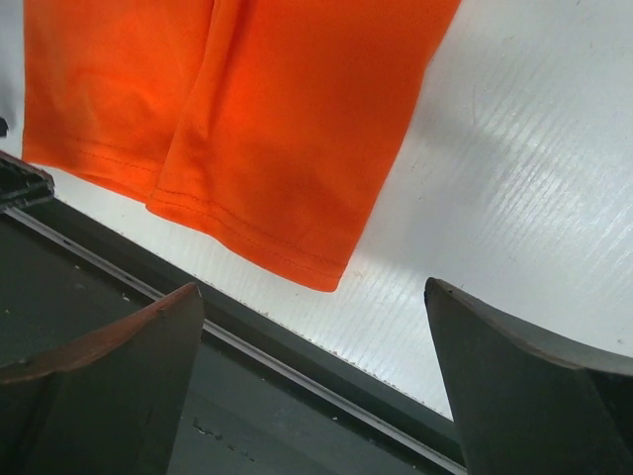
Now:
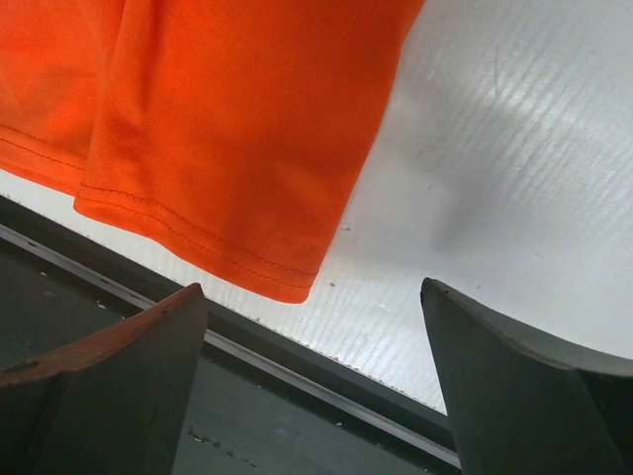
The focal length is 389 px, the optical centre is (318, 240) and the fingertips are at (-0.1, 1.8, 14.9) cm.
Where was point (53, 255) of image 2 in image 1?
[85, 253]
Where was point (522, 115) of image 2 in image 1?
[495, 140]
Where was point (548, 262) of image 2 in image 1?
[517, 263]
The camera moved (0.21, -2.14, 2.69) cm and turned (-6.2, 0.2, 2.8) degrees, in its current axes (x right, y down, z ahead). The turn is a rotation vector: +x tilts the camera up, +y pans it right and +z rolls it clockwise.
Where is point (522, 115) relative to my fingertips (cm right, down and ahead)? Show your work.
Same point in image 1: (495, 140)
Lens distortion: small
Without the rotation = (495, 140) rotated by (6.2, -0.2, -2.8) degrees = (493, 85)
Shift in y = 85 - 115 = -30 px
Pixels from centre = 85 - 240 = -155 px
Depth = (focal length * move down - pixels from centre * move ahead) / shift = (389 * (-2.14) - (-155) * 2.69) / (-30) = (-832.46 - (-416.95)) / (-30) = -415.51 / (-30) = 13.9 cm
Right of the camera = (x - centre x) * depth / focal length = (522 - 318) * 13.9 / 389 = 7.3 cm
Down from the camera = (y - centre y) * depth / focal length = (115 - 240) * 13.9 / 389 = -4.5 cm
From the fingertips = (right, down, depth) - fingertips = (7.3, -4.5, 13.9) - (-0.1, 1.8, 14.9) = (7.4, -6.3, -1.0) cm
Between the fingers? no
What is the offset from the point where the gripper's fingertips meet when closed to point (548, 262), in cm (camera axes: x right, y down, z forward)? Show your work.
Same point in image 1: (517, 263)
Lens distortion: small
Without the rotation = (517, 263) rotated by (6.2, -0.2, -2.8) degrees = (515, 211)
Shift in y = 211 - 262 = -51 px
Pixels from centre = 211 - 240 = -29 px
Depth = (focal length * move down - pixels from centre * move ahead) / shift = (389 * (-2.14) - (-29) * 2.69) / (-51) = (-832.46 - (-78.01)) / (-51) = -754.45 / (-51) = 14.8 cm
Right of the camera = (x - centre x) * depth / focal length = (548 - 318) * 14.8 / 389 = 8.8 cm
Down from the camera = (y - centre y) * depth / focal length = (262 - 240) * 14.8 / 389 = 0.8 cm
From the fingertips = (right, down, depth) - fingertips = (8.8, 0.8, 14.8) - (-0.1, 1.8, 14.9) = (8.9, -1.0, -0.1) cm
Between the fingers? no
